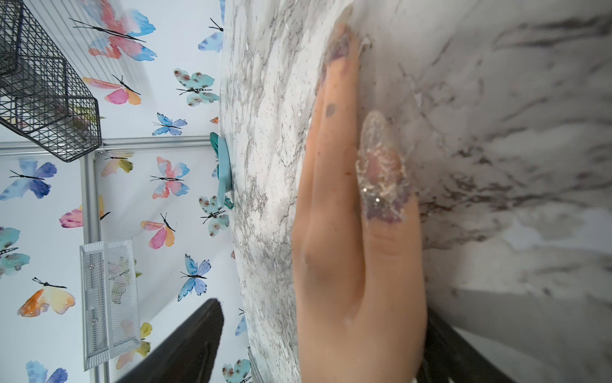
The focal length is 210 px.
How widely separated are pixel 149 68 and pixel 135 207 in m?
0.459

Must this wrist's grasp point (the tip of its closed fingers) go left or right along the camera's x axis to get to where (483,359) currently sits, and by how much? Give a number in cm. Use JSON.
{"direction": "right", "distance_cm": 5.2}

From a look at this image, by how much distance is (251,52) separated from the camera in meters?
0.268

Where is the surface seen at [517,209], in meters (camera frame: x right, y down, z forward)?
(0.060, 0.005, 0.061)

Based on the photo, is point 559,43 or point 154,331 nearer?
point 559,43

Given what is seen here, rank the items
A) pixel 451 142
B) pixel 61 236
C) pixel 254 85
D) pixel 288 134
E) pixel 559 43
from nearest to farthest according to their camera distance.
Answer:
pixel 559 43 → pixel 451 142 → pixel 288 134 → pixel 254 85 → pixel 61 236

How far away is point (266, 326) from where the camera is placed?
0.411m

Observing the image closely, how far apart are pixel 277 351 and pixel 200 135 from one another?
0.733 meters

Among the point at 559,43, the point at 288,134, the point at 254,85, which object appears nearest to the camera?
the point at 559,43

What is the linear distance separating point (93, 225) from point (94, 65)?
459 mm

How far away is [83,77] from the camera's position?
0.490 m

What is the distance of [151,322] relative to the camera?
691mm

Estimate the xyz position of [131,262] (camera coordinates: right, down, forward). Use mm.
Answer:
(-522, 201, 635)

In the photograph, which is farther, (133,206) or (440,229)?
(133,206)

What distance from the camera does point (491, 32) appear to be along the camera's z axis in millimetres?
61

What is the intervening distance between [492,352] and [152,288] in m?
0.900

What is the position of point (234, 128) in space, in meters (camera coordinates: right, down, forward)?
(-0.148, -0.117, 0.436)

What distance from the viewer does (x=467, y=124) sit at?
0.069 m

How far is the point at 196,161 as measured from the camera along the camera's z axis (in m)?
0.826

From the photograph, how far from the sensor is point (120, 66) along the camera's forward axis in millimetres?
483

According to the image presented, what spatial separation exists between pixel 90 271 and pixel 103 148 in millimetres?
380

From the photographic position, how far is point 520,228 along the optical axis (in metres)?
0.061

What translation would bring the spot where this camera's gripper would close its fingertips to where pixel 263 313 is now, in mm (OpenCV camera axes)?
(-86, 174, 324)

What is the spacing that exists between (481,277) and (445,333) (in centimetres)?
2.2

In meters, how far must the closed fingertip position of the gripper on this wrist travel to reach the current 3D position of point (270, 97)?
0.199

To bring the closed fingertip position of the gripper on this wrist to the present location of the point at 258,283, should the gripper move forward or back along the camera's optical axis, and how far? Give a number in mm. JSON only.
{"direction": "forward", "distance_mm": 336}

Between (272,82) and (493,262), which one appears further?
(272,82)
